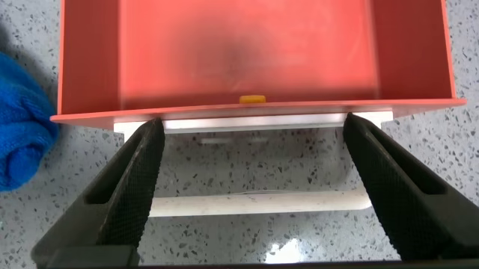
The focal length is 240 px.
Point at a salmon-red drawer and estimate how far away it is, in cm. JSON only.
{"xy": [165, 58], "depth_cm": 17.0}
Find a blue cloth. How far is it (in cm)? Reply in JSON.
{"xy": [28, 131], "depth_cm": 13.6}
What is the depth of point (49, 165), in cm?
17.4
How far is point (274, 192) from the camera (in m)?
0.169
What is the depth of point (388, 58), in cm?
15.7
